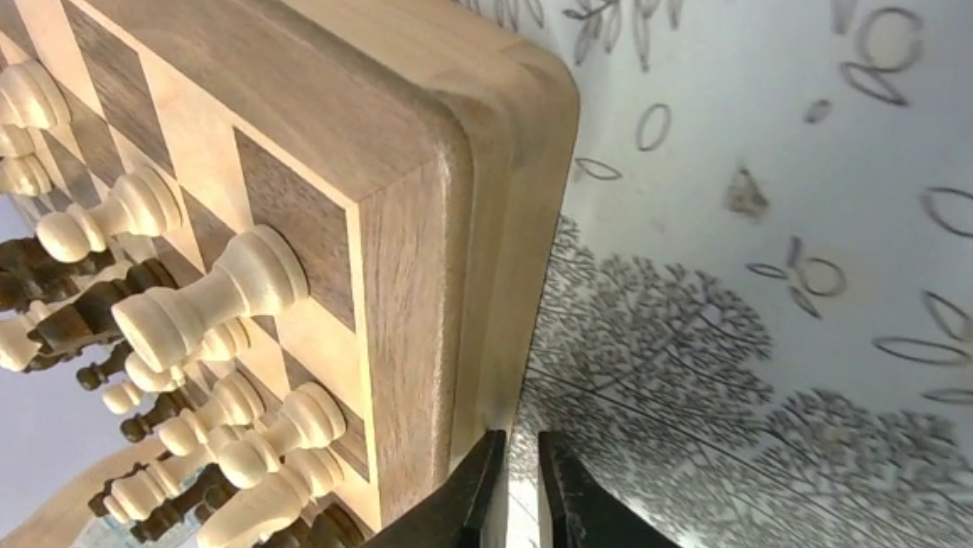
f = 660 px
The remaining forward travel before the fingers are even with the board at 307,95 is 0.009 meters.
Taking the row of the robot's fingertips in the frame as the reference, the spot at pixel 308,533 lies below it.
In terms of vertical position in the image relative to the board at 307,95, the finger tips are further down.
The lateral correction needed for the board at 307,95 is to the left.
